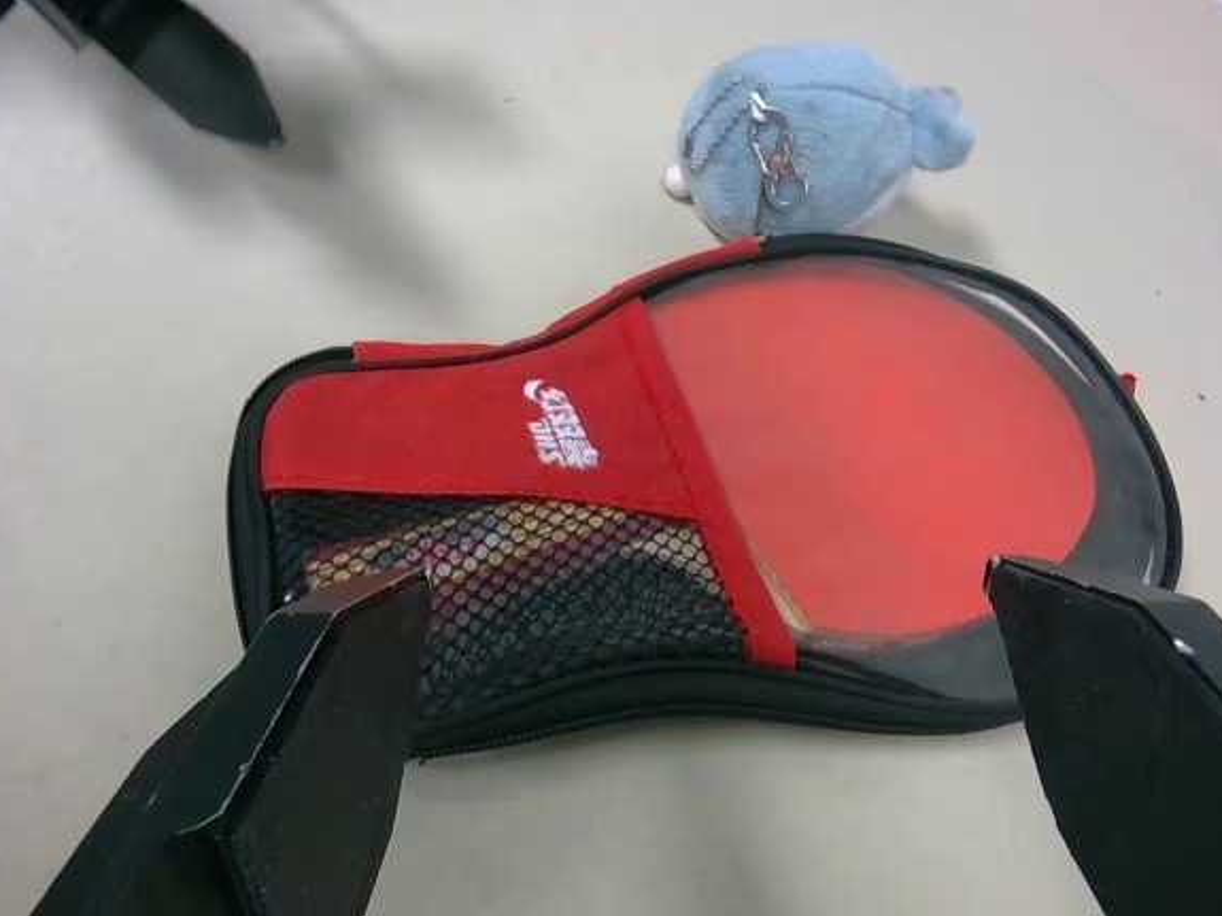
Tip to tip, the small blue-grey plush charm measures about 9.0 centimeters.
The breadth of the small blue-grey plush charm is about 5.8 centimeters.
The camera is separated from the small blue-grey plush charm by 24.9 centimeters.
